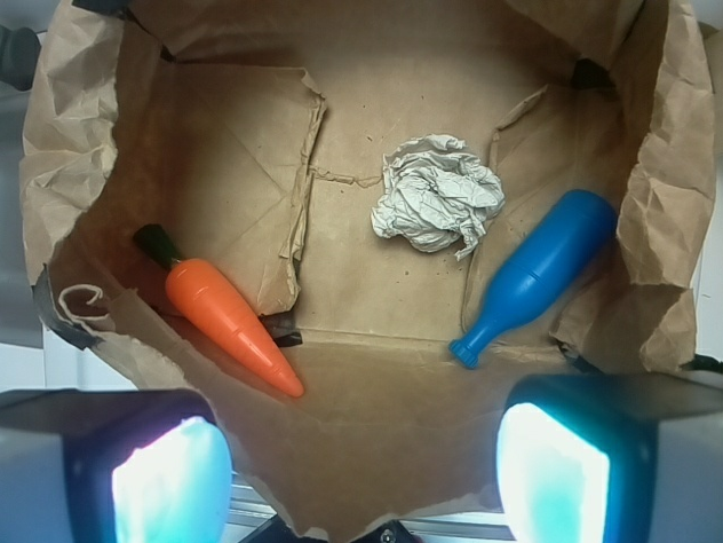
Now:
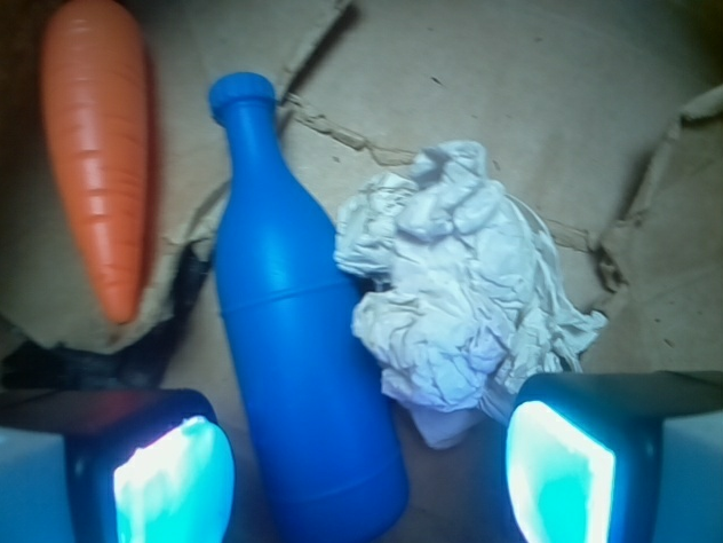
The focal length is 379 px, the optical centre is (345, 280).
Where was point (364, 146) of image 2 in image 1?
[353, 181]
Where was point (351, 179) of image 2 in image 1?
[351, 198]
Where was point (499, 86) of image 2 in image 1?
[409, 129]
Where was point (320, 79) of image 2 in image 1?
[321, 152]
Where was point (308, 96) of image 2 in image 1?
[318, 163]
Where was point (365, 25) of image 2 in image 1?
[332, 117]
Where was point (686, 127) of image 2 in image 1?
[503, 130]
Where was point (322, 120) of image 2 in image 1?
[329, 175]
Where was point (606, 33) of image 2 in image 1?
[459, 80]
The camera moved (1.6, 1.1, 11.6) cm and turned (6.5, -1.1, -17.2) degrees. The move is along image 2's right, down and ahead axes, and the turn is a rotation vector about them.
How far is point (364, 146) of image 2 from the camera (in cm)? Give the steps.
In image 1: (353, 181)
Lens distortion: small
With the camera's turn undone = (353, 181) rotated by (-6.5, 1.1, 17.2) degrees = (382, 233)
Parallax in y = 233 - 146 = 87 px
Pixels from centre = 233 - 280 = -47 px
Depth = (focal length * move down - pixels from centre * move ahead) / parallax = (379 * 1.1 - (-47) * 11.6) / 87 = (416.9 - (-545.2)) / 87 = 962.1 / 87 = 11.1 cm
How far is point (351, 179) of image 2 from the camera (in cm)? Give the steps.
In image 1: (351, 198)
Lens distortion: small
With the camera's turn undone = (351, 198) rotated by (-6.5, 1.1, 17.2) degrees = (375, 248)
Parallax in y = 248 - 179 = 69 px
Pixels from centre = 248 - 280 = -32 px
Depth = (focal length * move down - pixels from centre * move ahead) / parallax = (379 * 1.1 - (-32) * 11.6) / 69 = (416.9 - (-371.2)) / 69 = 788.1 / 69 = 11.4 cm
